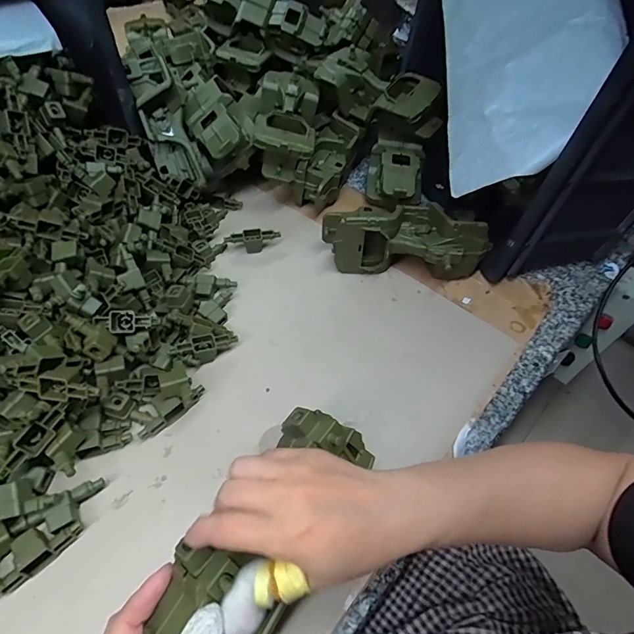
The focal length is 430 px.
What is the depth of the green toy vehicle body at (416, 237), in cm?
50.6
